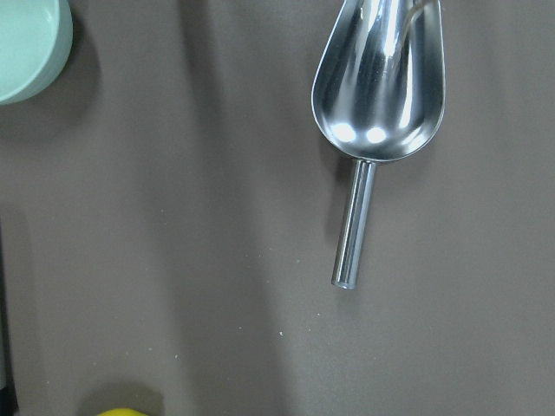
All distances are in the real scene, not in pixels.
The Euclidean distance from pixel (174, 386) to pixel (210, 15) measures thirty-three centimetres.
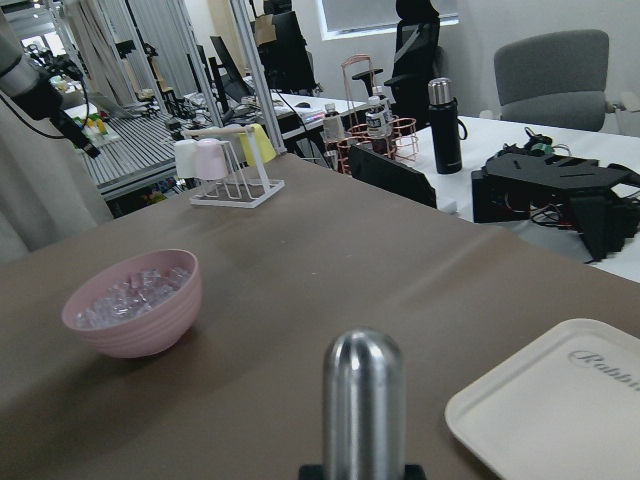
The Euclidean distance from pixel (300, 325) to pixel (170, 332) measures eighteen centimetres.
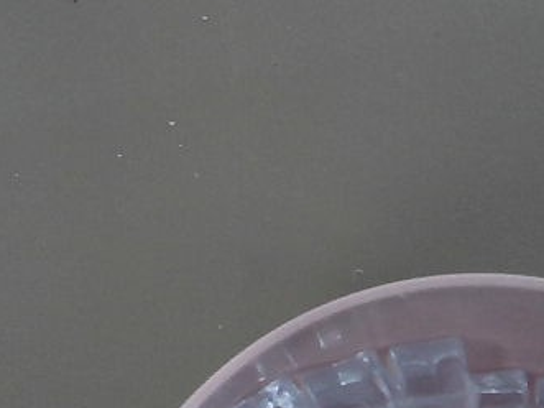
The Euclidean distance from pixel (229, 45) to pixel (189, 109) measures three centimetres.
